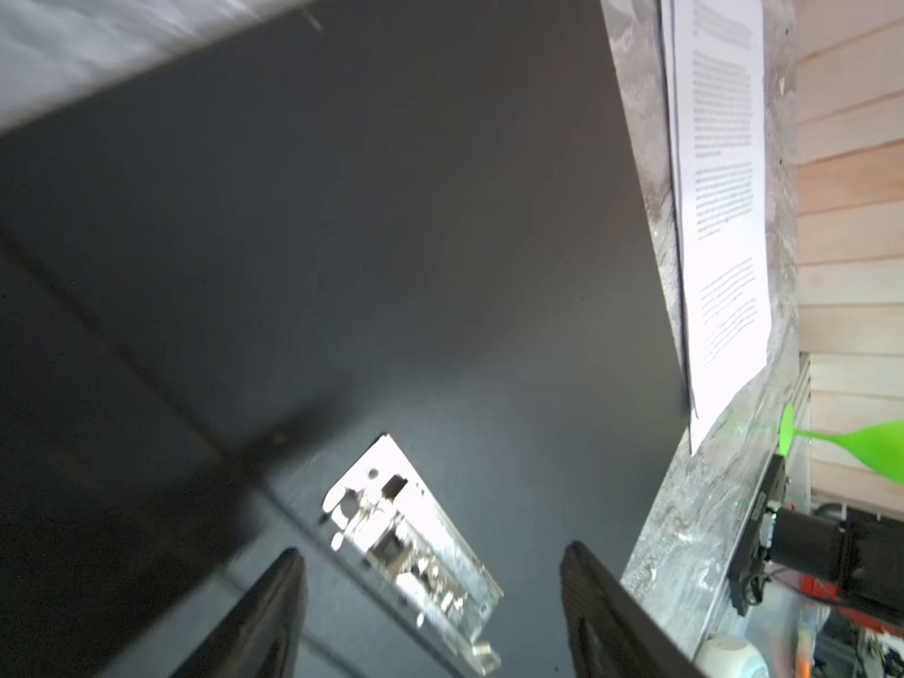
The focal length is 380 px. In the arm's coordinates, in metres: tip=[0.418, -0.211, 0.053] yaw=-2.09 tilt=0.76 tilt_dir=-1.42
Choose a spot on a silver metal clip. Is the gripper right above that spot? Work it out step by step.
Silver metal clip: at (385, 512)
Going straight down, the gripper lands at: (362, 516)
Error right in the picture ≈ 0.009 m
Error up in the picture ≈ -0.001 m
Picture right, in the arm's axes = (cos(yaw), sin(yaw)) = (cos(-2.09), sin(-2.09)) = (-0.496, -0.868)
Picture up, in the arm's axes = (-sin(yaw), cos(yaw)) = (0.868, -0.496)
Move = error right · picture right + error up · picture up = 0.009 · (-0.496, -0.868) + (-0.001) · (0.868, -0.496) = (-0.005, -0.007) m
New position = tip + move = (0.418, -0.211) + (-0.005, -0.007) = (0.413, -0.218) m
Length of the move = √((-0.005)² + (-0.007)²) = 0.009 m
Lined up (within 0.02 m)? 0.009 < 0.02, so yes
